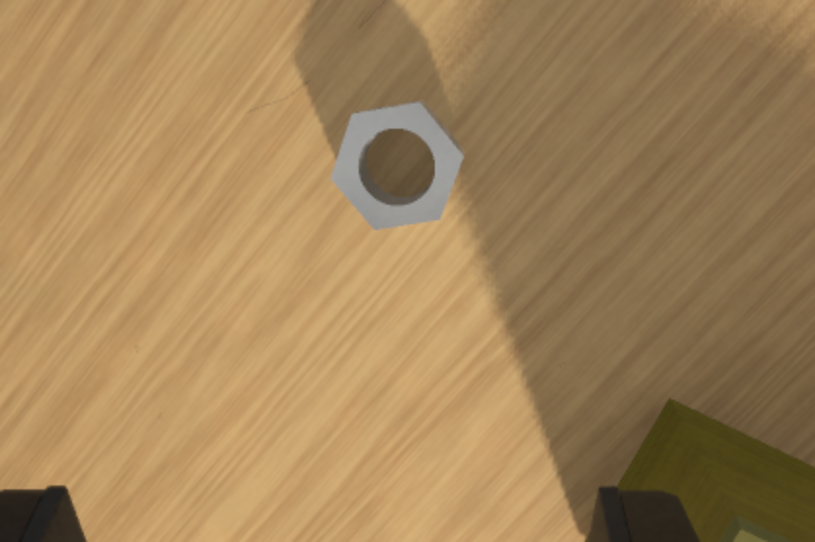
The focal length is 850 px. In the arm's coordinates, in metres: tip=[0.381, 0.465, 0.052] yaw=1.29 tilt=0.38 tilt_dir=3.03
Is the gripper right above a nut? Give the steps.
Nut: pixel (369, 192)
Spot straight below the gripper: (414, 285)
Gap right in the picture: about -0.009 m
Gap up in the picture: about 0.024 m
Picture right, in the arm's axes = (cos(yaw), sin(yaw)) = (cos(1.29), sin(1.29)) = (0.277, 0.961)
Picture up, in the arm's axes = (-sin(yaw), cos(yaw)) = (-0.961, 0.277)
Move = gap right * picture right + gap up * picture up = -0.009 * (0.277, 0.961) + 0.024 * (-0.961, 0.277) = (-0.026, -0.002) m
New position = tip + move = (0.381, 0.465) + (-0.026, -0.002) = (0.355, 0.463) m
Distance to move = sqrt((-0.026)^2 + (-0.002)^2) = 0.026 m
Lined up (within 0.02 m)? 0.026 >= 0.02, so no
